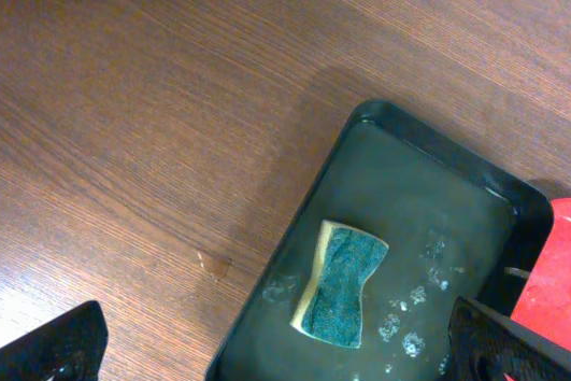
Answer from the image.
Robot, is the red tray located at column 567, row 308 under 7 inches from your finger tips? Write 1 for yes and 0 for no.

0

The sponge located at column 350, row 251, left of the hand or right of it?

right

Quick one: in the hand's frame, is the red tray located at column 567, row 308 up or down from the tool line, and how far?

down 6.3 inches

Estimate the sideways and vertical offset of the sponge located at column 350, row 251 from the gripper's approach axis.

right 2.2 inches and down 3.6 inches

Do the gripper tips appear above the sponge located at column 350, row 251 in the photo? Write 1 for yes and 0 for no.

0

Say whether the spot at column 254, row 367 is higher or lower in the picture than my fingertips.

lower

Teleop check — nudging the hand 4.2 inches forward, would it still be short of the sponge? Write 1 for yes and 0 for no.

1

